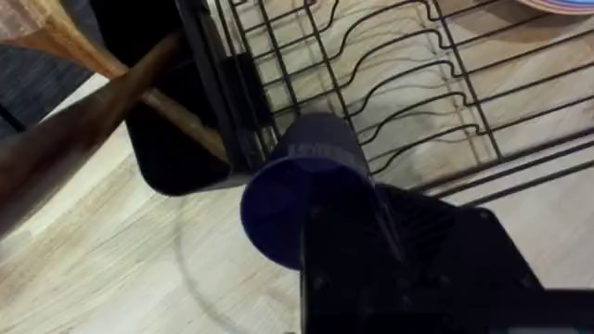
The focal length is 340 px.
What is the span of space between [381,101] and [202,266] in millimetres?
227

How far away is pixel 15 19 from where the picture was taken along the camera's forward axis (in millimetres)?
166

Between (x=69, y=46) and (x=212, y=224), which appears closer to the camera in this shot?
(x=69, y=46)

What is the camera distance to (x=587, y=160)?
302 millimetres

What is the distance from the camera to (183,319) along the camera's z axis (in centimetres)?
31.3

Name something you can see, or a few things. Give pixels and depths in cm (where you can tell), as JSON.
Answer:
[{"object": "rack", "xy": [390, 84], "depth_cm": 31.6}, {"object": "dark cup", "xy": [302, 189]}]

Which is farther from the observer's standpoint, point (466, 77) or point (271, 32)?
point (271, 32)

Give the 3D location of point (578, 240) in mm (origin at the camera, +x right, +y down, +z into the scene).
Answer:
(250, 62, 297)

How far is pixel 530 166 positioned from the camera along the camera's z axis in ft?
0.999

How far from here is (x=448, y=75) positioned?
31.3 centimetres

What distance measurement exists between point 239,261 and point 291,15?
0.239 metres

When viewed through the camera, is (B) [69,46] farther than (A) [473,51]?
No

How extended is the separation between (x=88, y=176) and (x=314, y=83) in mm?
237

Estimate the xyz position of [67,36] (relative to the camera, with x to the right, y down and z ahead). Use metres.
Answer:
(-0.115, -0.068, 0.171)

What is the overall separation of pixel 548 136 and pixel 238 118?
0.277 meters

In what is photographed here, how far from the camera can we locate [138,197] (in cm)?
32.5

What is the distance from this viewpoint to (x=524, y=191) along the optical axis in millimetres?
303

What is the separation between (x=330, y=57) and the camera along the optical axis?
32.2cm
